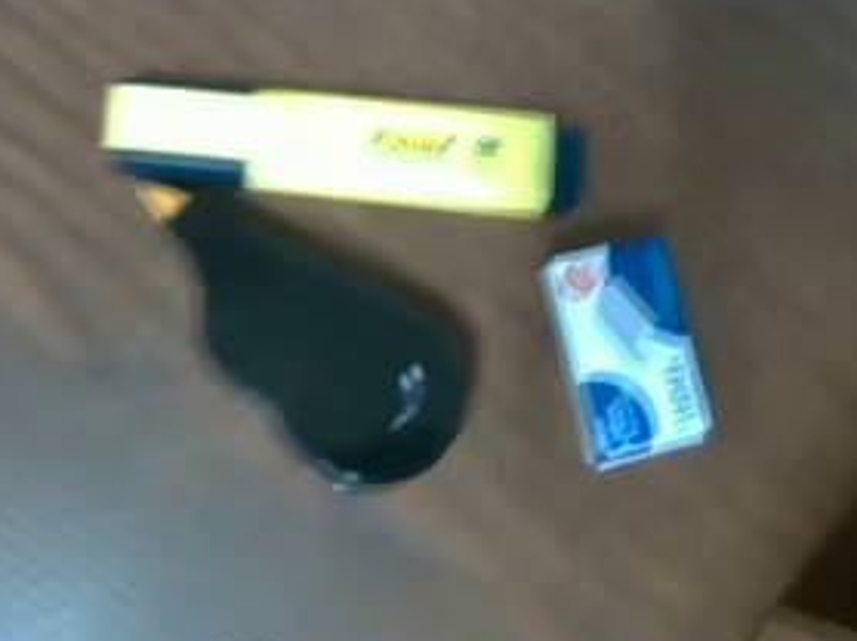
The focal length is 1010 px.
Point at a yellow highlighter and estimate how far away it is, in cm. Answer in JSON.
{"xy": [291, 143], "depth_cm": 24.4}
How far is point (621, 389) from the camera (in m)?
0.252
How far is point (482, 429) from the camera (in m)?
0.260
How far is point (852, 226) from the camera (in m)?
0.280
